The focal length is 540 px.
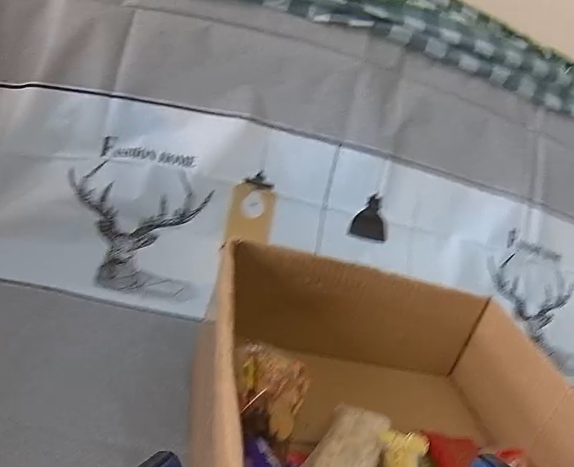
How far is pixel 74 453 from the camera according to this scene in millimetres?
351

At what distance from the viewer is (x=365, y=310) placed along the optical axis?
519 millimetres

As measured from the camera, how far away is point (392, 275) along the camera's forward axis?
0.51 m

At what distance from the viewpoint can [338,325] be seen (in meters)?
0.52

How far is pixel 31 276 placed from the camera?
1.839 ft

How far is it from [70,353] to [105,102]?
354 millimetres

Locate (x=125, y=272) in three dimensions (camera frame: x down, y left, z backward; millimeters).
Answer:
(42, 195, -632)

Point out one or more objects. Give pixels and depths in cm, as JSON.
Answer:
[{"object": "cardboard box", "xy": [416, 355], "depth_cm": 54.7}]

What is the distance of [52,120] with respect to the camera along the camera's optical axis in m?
0.65

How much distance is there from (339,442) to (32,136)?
1.788ft

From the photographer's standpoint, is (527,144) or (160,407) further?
(527,144)

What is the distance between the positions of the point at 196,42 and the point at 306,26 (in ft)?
0.50

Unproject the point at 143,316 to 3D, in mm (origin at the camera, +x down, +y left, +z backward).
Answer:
(85, 153, -556)

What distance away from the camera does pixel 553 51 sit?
2.887 ft

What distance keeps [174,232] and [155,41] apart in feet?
0.85

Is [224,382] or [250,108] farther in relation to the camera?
[250,108]

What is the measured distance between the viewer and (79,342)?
0.48 meters

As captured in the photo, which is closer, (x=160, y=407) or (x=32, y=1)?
(x=160, y=407)
